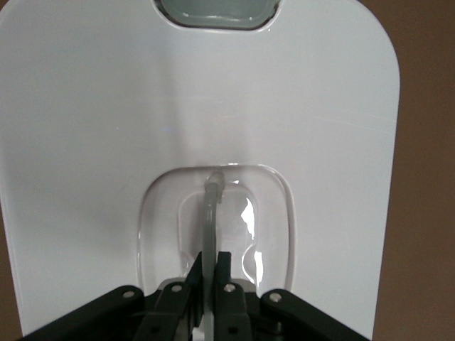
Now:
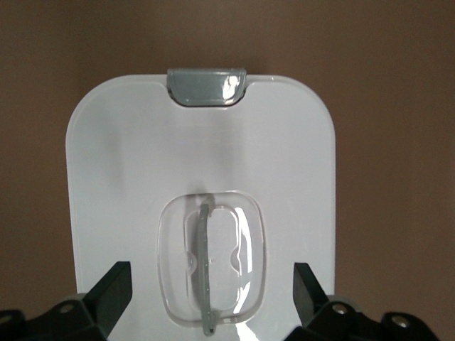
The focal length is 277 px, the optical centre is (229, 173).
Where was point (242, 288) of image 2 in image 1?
hidden
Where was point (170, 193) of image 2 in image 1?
[157, 165]
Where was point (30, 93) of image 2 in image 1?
out of view
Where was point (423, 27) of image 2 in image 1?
out of view
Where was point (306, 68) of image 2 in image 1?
hidden
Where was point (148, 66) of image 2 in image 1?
hidden
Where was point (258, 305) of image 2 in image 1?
hidden
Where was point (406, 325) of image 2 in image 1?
on the gripper
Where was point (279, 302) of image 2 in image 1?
hidden
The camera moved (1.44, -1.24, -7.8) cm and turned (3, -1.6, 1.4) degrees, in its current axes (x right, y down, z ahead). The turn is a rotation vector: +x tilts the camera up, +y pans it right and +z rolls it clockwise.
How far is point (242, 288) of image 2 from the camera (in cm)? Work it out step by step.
Match in image 1: hidden, so can't triangulate
Depth by eye ~ 25.3 cm
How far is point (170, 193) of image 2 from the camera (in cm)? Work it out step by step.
Match in image 1: (157, 165)
Lens distortion: small
Without the rotation = (157, 165) rotated by (-3, 1.6, -1.4) degrees = (165, 181)
Disparity in y = 181 - 193 = -12 px
Pixels from centre = 181 - 173 = 8 px
Depth = (focal length * move down - pixels from centre * move ahead) / disparity = (277 * (-1.24) - 8 * (-7.8)) / (-12) = (-343.48 - (-62.4)) / (-12) = -281.08 / (-12) = 23.4 cm
